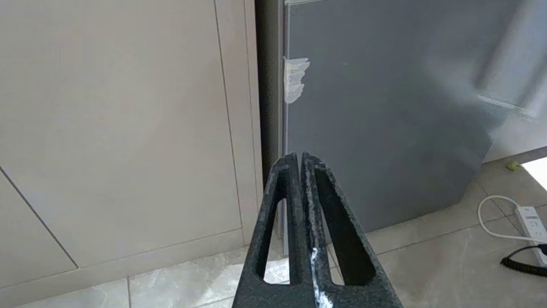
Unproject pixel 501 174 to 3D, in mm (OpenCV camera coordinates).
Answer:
(807, 72, 1392)

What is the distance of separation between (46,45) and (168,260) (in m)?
0.711

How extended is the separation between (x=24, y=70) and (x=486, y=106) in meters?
0.966

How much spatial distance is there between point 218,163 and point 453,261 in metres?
0.767

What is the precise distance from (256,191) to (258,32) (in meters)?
0.417

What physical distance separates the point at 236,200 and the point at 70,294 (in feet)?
1.842

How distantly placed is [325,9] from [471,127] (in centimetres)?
57.3

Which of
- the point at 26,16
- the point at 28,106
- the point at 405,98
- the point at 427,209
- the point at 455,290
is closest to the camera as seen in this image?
the point at 26,16

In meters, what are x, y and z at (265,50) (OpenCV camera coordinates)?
(-0.015, -0.196, 0.765)

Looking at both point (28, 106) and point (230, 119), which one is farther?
point (230, 119)

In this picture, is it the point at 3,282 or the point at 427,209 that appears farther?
the point at 427,209

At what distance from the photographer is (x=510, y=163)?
55.63 inches

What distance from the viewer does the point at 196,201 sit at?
984 millimetres

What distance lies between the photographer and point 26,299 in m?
1.035

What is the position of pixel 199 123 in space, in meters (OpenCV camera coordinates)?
(-0.153, -0.062, 0.816)

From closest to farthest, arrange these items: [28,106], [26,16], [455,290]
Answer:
[26,16] → [28,106] → [455,290]

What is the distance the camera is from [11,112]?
658mm

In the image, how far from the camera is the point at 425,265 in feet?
3.762

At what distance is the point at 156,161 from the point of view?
2.770 ft

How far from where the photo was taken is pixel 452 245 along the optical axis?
3.906 feet

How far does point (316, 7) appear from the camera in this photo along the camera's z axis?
2.066ft

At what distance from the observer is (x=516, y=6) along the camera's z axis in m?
0.764

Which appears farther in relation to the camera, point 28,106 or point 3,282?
point 3,282
